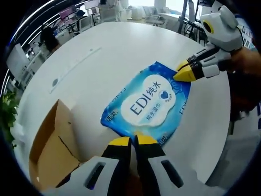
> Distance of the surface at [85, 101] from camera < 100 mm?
no
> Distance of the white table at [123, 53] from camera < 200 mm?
no
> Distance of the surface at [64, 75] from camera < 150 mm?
no
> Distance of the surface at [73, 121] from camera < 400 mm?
yes
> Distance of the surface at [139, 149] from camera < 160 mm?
yes
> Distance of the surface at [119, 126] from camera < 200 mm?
yes
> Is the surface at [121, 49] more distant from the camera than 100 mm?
yes
